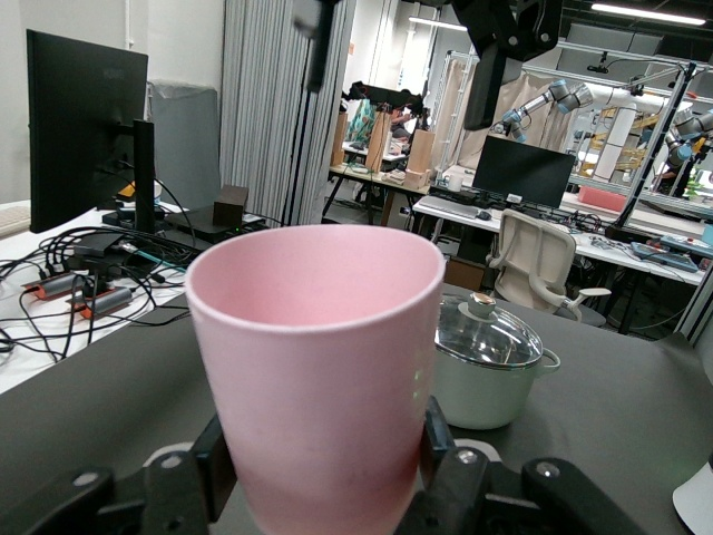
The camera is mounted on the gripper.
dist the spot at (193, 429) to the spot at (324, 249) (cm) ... 54
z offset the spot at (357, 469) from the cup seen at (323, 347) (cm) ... 2
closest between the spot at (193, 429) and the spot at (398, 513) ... spot at (398, 513)
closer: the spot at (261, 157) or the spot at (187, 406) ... spot at (187, 406)
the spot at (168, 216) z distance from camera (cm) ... 114
